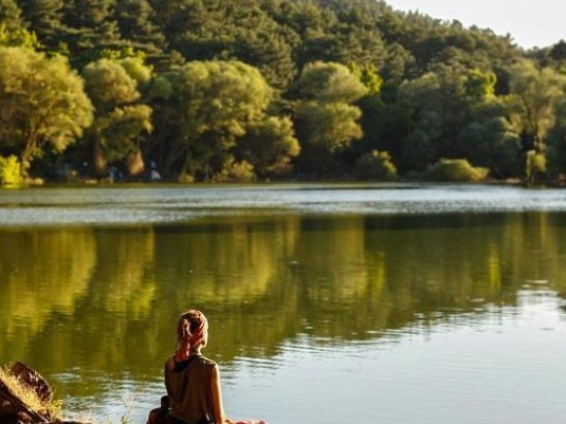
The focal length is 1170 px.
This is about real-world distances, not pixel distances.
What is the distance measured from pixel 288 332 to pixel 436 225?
78.7 ft

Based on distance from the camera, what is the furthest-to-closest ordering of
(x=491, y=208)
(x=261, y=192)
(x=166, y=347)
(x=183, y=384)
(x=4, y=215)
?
(x=261, y=192) > (x=491, y=208) > (x=4, y=215) > (x=166, y=347) > (x=183, y=384)

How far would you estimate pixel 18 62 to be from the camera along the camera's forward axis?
7829 centimetres

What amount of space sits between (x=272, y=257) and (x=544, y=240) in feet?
31.5

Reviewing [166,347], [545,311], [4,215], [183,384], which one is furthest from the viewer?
[4,215]

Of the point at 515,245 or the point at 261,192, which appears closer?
the point at 515,245

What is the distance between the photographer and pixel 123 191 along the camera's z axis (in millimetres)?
75325

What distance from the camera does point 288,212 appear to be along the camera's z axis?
1928 inches

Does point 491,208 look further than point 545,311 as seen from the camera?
Yes

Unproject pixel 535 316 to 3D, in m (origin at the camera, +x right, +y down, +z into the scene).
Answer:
(3.81, 1.58, 17.61)

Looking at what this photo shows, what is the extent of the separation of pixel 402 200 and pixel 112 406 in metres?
50.5

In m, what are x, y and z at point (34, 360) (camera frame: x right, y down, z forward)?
(-2.91, 1.73, 13.68)

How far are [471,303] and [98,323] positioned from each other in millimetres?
6175

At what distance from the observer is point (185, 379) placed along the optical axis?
7509mm

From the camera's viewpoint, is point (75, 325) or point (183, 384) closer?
point (183, 384)

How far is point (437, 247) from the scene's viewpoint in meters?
30.2

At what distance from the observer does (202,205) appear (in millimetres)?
55327

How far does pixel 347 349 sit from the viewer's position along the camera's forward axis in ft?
47.8

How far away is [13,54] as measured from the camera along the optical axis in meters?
78.8

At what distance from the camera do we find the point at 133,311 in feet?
59.0

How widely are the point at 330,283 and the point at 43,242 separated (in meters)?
12.0

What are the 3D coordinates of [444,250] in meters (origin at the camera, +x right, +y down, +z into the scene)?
(4.11, 0.97, 29.59)

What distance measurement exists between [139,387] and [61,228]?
84.5 ft
